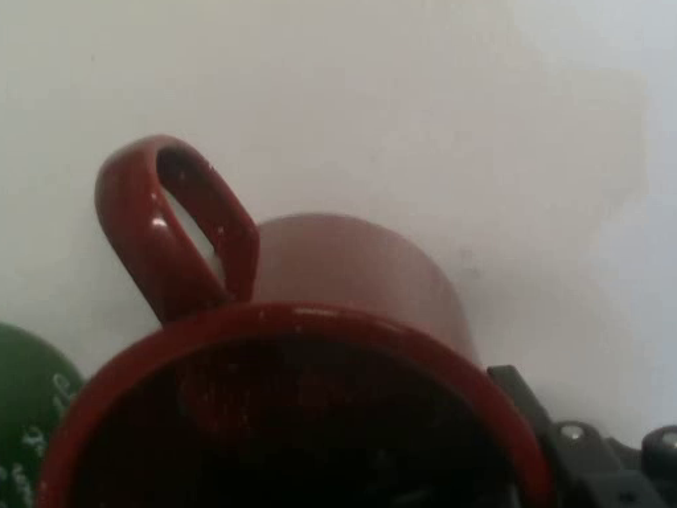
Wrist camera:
> In this photo, does point x=72, y=319 lie less than 100 millimetres from the point the shot was taken from? True or false?
False
> Could you estimate how far point x=405, y=35 is from the camera in millimeters? Just the number.
223
> How far from point x=302, y=163 is point x=545, y=209 in millimeters? Just the number.
71
> What's the depth of point x=302, y=163 in this frame in millimeters? Just the number.
233
> For this image, is point x=545, y=209 less than 500 millimetres away from the camera? True or false?
True
